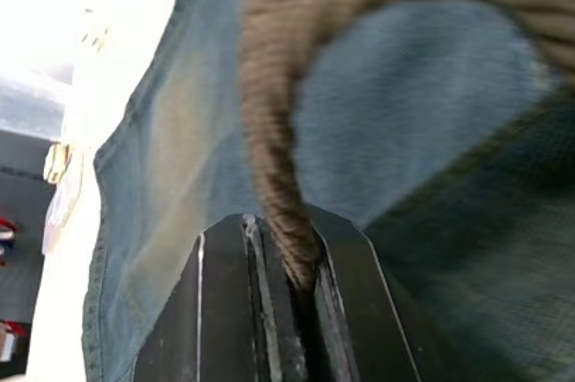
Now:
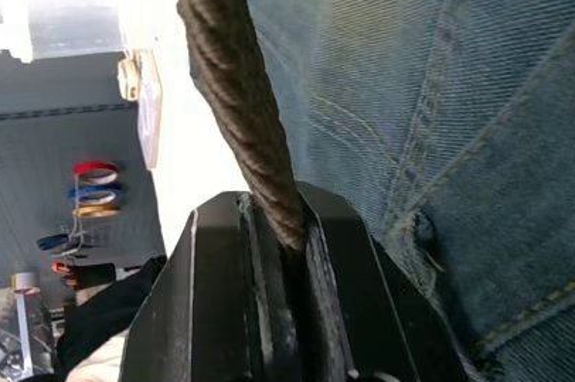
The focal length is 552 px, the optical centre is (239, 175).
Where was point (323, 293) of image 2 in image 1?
on the gripper
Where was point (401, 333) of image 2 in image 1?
on the gripper
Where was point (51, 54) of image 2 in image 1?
out of view
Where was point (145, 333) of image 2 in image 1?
on the gripper
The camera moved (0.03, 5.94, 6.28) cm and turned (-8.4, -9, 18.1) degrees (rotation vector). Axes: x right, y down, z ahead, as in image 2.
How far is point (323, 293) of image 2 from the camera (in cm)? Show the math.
Match in image 1: it moves with the camera, so can't triangulate
Estimated depth: about 6.4 cm
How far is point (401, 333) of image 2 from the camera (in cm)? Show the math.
Match in image 1: it moves with the camera, so can't triangulate
Estimated depth: about 6.0 cm
